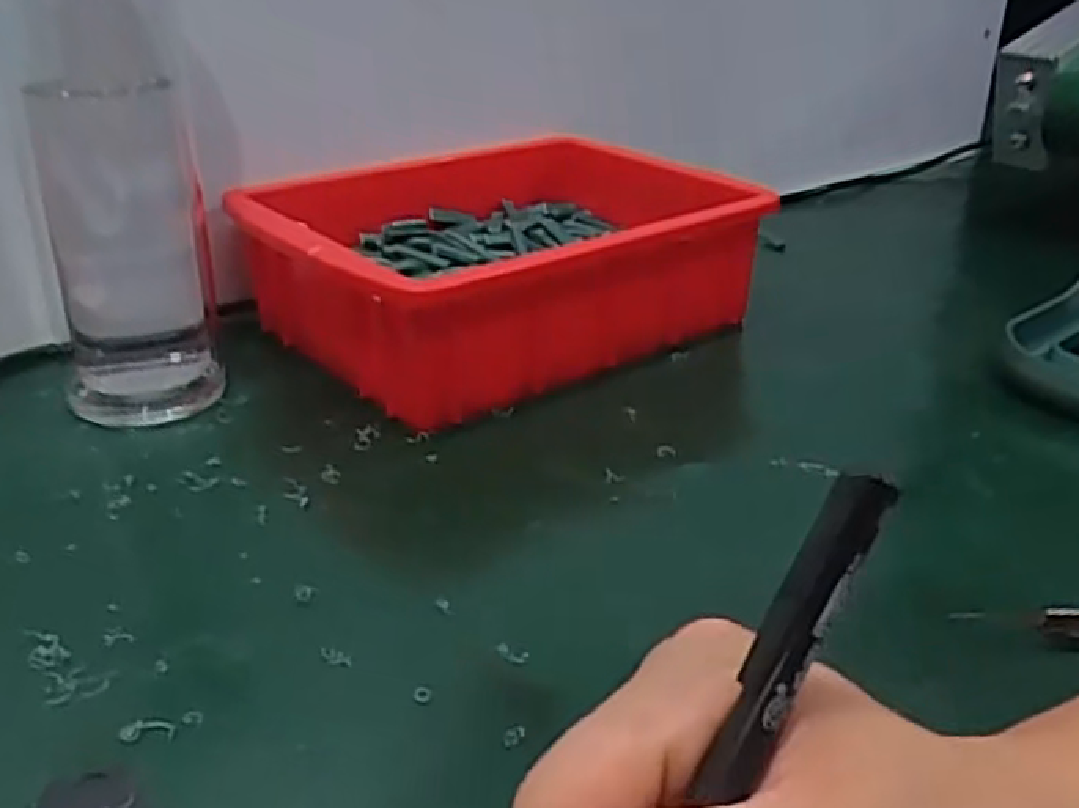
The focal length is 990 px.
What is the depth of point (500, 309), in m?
0.479
